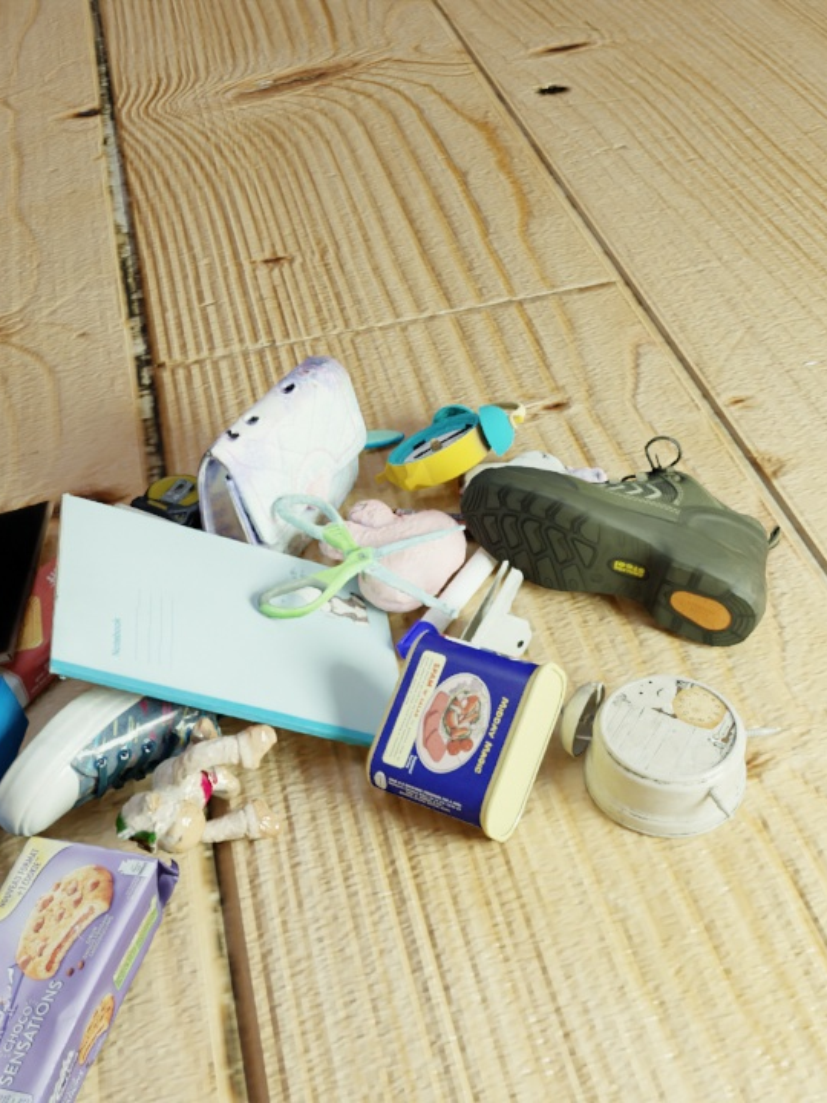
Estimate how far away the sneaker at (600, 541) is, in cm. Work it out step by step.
Edge pixels: (463, 487), (767, 600)
Real size across the line of sight: about 24.2 cm
Size in pixels = sqrt((767 - 463)^2 + (600 - 487)^2) = 324 px
Focal length: about 1410 px
Distance from the camera = focal length * real size / size in pixels = 1410 * 24.2 / 324 = 105.3 cm
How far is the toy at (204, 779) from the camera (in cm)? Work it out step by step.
Edge pixels: (118, 835), (266, 807)
Real size across the line of sight: about 9.5 cm
Size in pixels = sqrt((266 - 118)^2 + (835 - 807)^2) = 151 px
Distance from the camera = focal length * real size / size in pixels = 1410 * 9.5 / 151 = 88.7 cm
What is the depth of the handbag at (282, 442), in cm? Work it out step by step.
Edge pixels: (349, 376), (204, 530)
Real size across the line of sight: about 16.7 cm
Size in pixels = sqrt((349 - 204)^2 + (530 - 376)^2) = 212 px
Distance from the camera = focal length * real size / size in pixels = 1410 * 16.7 / 212 = 111.1 cm
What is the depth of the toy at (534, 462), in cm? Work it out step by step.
Edge pixels: (462, 481), (606, 472)
Real size across the line of sight: about 11.7 cm
Size in pixels = sqrt((606 - 462)^2 + (481 - 472)^2) = 144 px
Distance from the camera = focal length * real size / size in pixels = 1410 * 11.7 / 144 = 114.6 cm
